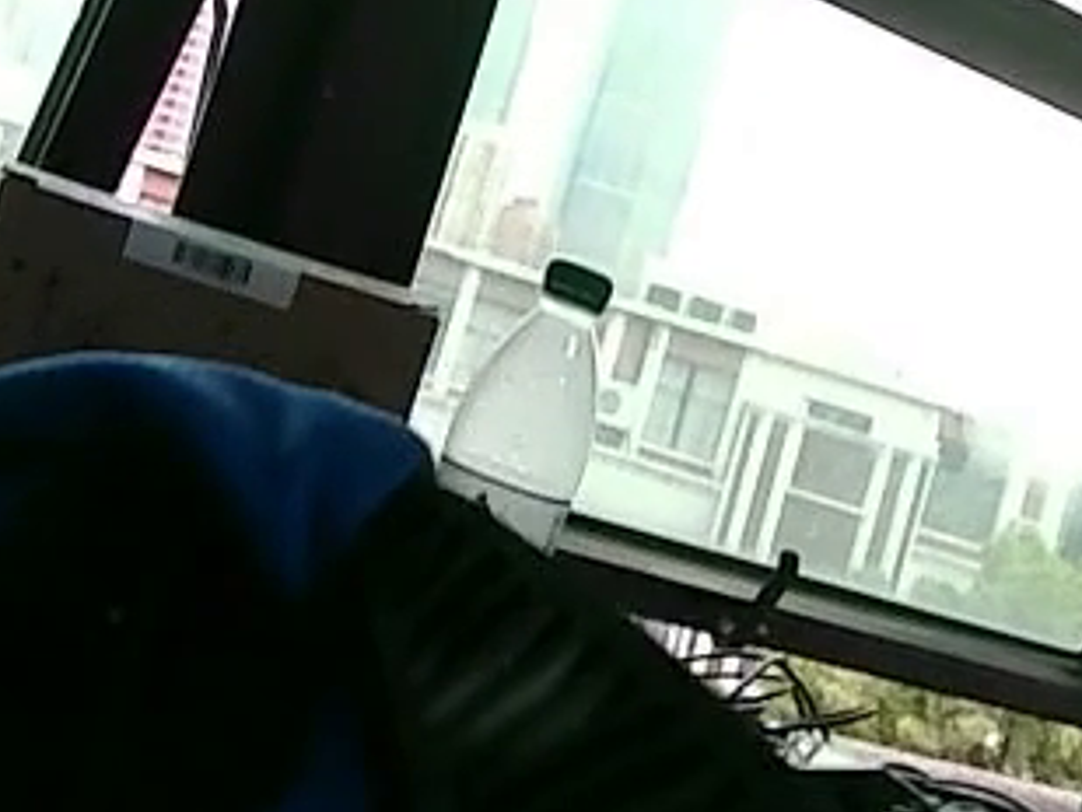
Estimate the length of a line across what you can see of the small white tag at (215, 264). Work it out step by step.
Real size ≈ 6.4 cm
Opposite edges: (128, 235), (290, 289)
Apparent size = √((290 − 128)² + (289 − 235)²) = 171 px
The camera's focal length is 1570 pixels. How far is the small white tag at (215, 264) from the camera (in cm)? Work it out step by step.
Distance from the camera = focal length × real size ÷ apparent size = 1570 × 6.4 ÷ 171 = 58.8 cm
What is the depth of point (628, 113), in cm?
93.3
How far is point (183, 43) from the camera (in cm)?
78.8
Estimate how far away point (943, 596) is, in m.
1.048
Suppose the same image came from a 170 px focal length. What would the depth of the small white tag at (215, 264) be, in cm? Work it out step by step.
Distance from the camera = focal length × real size ÷ apparent size = 170 × 6.4 ÷ 171 = 6.4 cm
